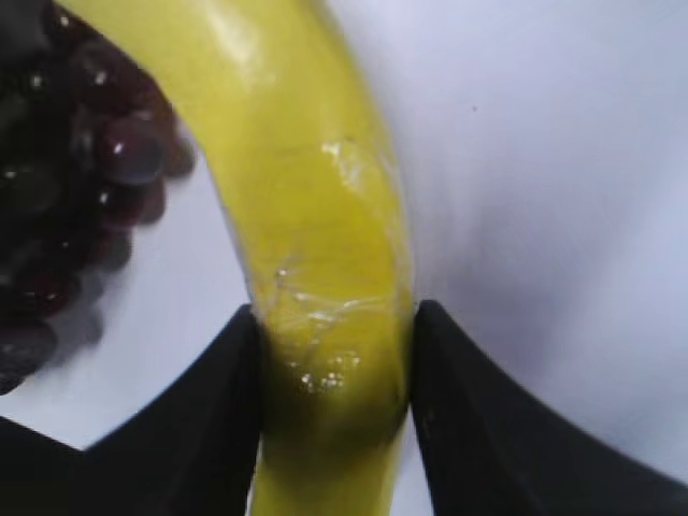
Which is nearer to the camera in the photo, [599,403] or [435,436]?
[435,436]

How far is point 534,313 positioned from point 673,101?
56 millimetres

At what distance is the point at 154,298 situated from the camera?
0.145 m

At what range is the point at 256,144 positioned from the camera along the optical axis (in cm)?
9.1

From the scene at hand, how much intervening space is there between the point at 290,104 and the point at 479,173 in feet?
0.179

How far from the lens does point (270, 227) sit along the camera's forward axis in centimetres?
9.4

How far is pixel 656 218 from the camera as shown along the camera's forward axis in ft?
0.397

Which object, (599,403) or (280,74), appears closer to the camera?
(280,74)

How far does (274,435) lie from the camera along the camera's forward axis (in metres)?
0.106

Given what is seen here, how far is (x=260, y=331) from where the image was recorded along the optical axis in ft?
0.337

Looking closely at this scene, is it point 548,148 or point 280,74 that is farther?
point 548,148

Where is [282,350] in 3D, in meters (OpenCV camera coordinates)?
(-0.012, 0.021, 0.099)

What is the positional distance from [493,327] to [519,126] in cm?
4.9

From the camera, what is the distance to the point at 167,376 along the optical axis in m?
0.150

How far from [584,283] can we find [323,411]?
7.0 cm

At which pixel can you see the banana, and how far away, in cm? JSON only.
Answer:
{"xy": [313, 183], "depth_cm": 9.1}

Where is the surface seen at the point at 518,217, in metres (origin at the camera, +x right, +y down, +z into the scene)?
(0.041, -0.005, 0.125)

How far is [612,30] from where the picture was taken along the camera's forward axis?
11.5 centimetres
